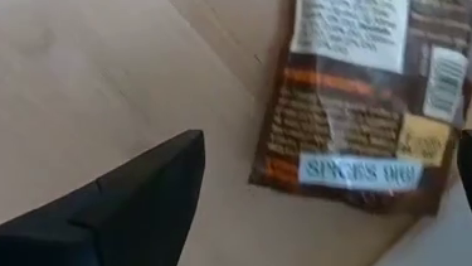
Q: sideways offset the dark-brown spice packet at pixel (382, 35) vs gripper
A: right 22 mm
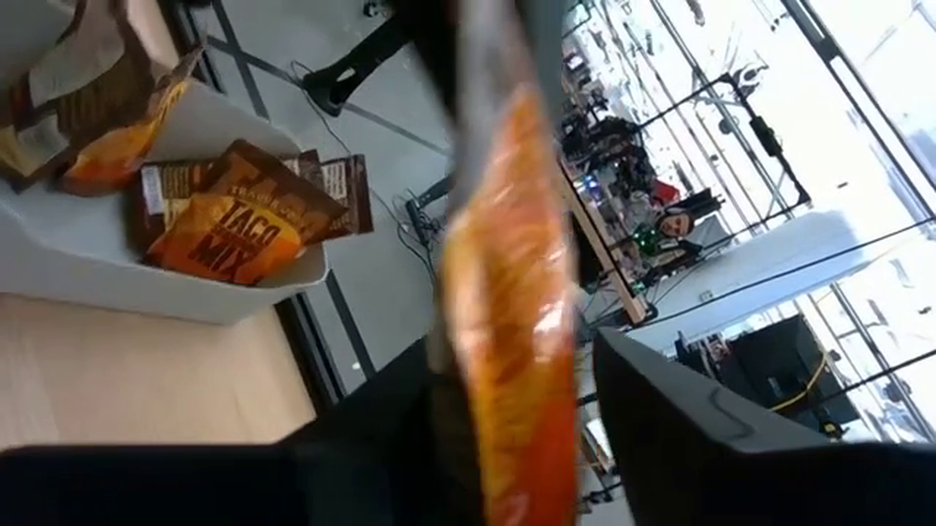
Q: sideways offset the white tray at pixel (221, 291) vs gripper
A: left 164 mm
